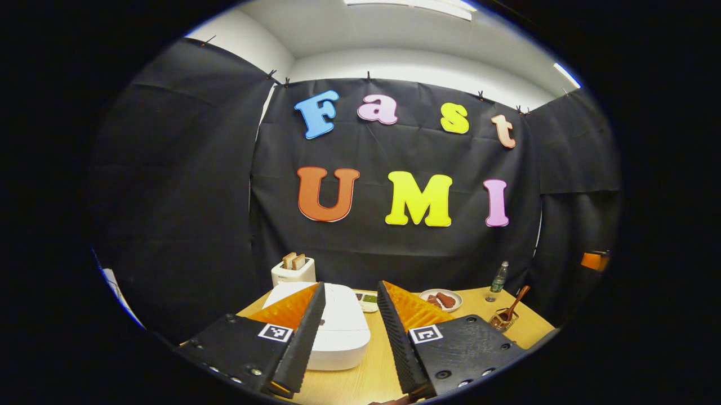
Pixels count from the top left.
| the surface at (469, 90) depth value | 87 cm |
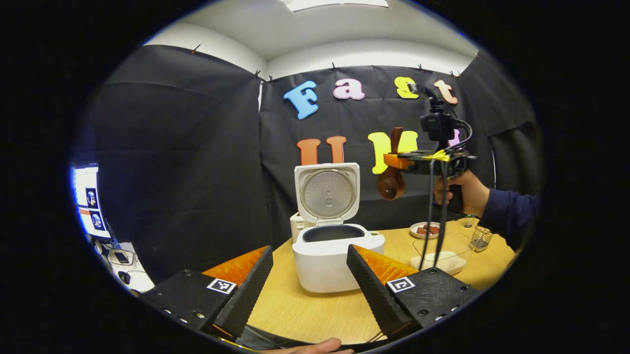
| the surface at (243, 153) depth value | 94 cm |
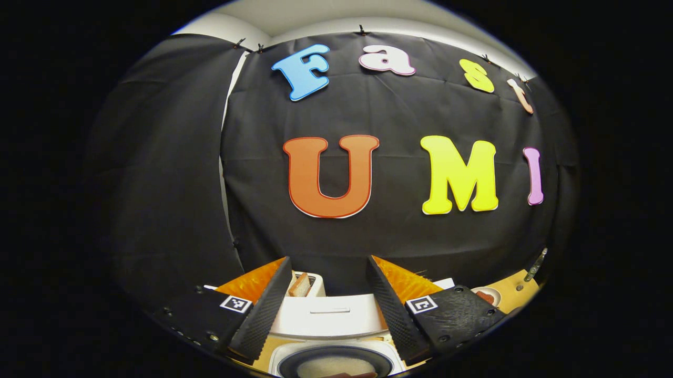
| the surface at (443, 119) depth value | 48 cm |
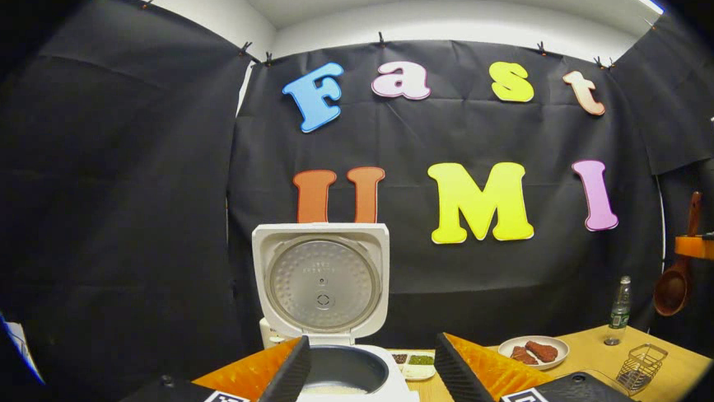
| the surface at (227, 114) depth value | 96 cm |
